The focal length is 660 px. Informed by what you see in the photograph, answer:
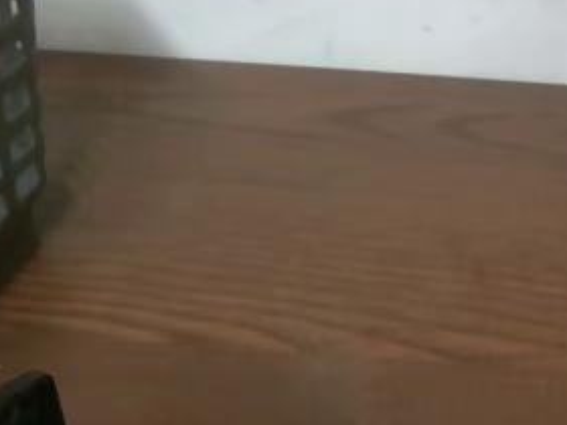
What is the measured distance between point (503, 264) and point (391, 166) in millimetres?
124

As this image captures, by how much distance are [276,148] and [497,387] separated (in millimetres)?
254

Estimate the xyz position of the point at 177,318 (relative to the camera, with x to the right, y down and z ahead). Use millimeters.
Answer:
(-53, 54, 353)

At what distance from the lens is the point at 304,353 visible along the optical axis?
12.97 inches

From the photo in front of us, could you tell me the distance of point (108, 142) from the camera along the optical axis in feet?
1.663

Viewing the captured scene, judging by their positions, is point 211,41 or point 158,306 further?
point 211,41

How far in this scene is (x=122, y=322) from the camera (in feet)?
1.156

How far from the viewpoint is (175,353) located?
334mm

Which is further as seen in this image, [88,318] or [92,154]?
[92,154]

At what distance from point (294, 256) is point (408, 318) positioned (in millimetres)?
81

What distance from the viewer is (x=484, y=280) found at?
1.208ft

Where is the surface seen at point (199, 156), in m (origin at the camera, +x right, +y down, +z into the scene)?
(-0.059, -0.041, 0.487)

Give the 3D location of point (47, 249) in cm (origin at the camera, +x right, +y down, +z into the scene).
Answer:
(-13.4, 2.1, 40.3)

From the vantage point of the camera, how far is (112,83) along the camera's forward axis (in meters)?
0.593

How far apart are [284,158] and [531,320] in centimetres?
21.6

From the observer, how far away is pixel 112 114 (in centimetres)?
54.5

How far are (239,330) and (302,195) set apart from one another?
0.418ft

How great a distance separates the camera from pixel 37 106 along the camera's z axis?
0.355 metres

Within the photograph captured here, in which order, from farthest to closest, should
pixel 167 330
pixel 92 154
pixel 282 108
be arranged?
pixel 282 108
pixel 92 154
pixel 167 330

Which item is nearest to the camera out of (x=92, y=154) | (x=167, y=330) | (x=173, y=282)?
(x=167, y=330)

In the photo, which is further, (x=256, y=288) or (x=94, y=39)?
(x=94, y=39)

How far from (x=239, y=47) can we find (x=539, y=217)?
13.00 inches

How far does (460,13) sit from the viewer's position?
0.562 meters
